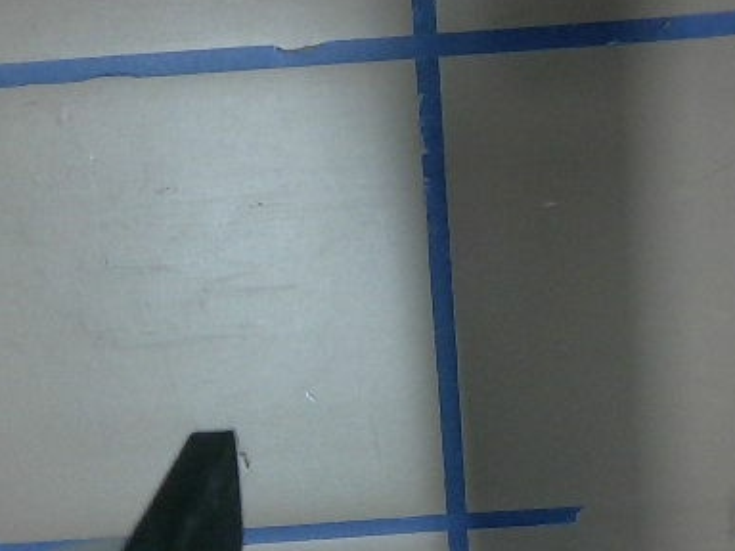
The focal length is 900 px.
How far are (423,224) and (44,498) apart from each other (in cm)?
23.9

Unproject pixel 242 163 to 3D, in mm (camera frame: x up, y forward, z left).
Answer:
(49, 397, 55)

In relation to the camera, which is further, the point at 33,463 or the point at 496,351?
the point at 33,463

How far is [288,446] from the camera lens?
450 millimetres

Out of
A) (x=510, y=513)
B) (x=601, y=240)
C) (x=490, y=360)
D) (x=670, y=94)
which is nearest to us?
(x=670, y=94)

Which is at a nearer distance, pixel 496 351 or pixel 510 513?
pixel 496 351

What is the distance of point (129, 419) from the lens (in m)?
0.449

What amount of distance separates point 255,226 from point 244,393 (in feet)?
0.280

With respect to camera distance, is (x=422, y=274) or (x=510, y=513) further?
(x=510, y=513)

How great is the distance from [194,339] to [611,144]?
0.212 metres

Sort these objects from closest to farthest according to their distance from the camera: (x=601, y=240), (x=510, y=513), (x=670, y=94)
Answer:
1. (x=670, y=94)
2. (x=601, y=240)
3. (x=510, y=513)

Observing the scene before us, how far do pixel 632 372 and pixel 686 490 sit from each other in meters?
0.074

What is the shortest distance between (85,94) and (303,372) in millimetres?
159

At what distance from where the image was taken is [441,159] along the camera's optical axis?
1.281 feet

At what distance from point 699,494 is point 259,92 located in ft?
0.958

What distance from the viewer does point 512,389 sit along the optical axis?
1.413ft

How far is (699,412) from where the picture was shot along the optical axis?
1.406 feet

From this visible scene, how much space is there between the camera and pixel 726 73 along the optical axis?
367 mm

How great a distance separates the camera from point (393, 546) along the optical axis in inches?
18.45

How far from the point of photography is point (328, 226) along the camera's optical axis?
406 millimetres

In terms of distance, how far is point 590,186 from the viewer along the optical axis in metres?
0.390

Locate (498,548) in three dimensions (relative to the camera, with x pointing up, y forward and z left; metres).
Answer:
(-0.141, 0.466, -0.068)

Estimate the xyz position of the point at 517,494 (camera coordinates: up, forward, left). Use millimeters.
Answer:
(-110, 453, -76)
